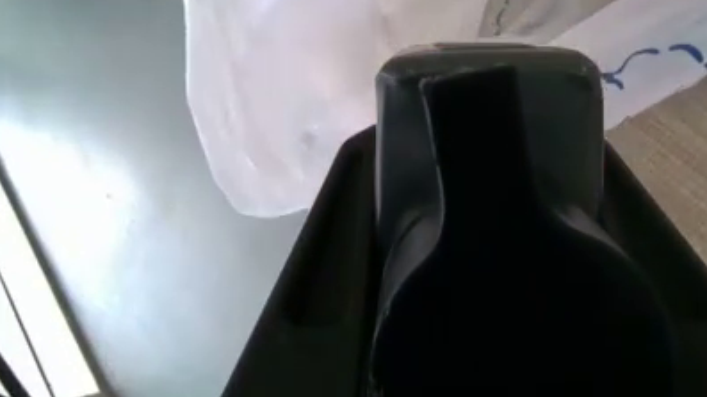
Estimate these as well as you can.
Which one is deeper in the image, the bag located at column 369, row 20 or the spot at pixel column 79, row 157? The spot at pixel column 79, row 157
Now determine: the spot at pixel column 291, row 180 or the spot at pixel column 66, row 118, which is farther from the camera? The spot at pixel column 66, row 118
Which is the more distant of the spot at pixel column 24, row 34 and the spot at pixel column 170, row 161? The spot at pixel column 24, row 34
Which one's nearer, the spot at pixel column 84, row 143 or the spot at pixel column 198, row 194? The spot at pixel column 198, row 194
